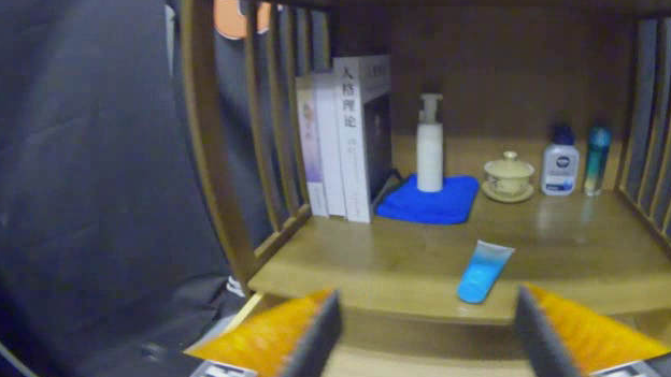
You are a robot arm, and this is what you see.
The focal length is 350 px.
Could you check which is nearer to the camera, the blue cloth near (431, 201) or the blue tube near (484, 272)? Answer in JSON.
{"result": "blue tube"}
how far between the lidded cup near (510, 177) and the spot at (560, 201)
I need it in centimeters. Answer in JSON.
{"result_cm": 11.8}
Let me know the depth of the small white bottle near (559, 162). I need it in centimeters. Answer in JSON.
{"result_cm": 48.6}
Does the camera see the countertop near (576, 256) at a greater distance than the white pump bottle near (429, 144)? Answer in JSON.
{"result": false}
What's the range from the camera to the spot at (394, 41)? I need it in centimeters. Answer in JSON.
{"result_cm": 53.5}
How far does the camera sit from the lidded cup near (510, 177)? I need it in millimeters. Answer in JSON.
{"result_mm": 488}
